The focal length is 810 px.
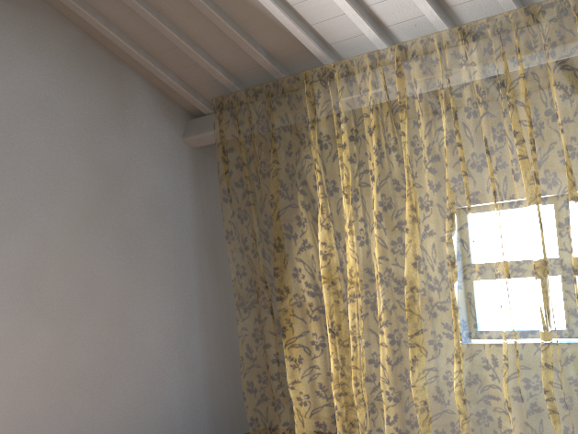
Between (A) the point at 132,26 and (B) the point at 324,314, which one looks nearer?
(A) the point at 132,26

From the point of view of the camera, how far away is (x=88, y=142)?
5.70 meters

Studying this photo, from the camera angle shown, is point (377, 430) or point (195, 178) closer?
point (195, 178)

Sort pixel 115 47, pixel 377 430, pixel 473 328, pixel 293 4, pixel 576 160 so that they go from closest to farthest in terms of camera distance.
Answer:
pixel 293 4
pixel 115 47
pixel 576 160
pixel 473 328
pixel 377 430

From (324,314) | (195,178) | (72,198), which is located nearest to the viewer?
(72,198)

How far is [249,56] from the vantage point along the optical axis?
5.62m

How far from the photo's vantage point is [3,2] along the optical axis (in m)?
5.30

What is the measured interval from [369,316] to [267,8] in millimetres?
10359

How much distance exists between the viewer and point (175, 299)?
20.2 ft

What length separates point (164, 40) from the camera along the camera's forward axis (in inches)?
224

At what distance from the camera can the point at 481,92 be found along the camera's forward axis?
12960 mm

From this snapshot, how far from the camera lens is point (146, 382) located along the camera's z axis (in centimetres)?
585

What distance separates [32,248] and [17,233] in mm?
149

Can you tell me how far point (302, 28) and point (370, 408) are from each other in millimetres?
10548

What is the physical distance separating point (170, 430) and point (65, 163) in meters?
2.09

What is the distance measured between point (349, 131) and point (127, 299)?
9853 millimetres

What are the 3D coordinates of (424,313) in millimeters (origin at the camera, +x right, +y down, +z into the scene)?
(2280, 1624, 13781)

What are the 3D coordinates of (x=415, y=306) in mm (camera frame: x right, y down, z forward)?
(3220, 2281, 20737)

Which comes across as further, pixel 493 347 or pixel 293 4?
pixel 493 347

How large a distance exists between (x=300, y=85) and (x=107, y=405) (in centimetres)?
1050

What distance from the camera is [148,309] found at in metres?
5.94

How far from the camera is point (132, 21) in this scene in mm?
5557

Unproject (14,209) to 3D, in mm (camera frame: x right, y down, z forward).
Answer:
(-1760, -50, 5186)
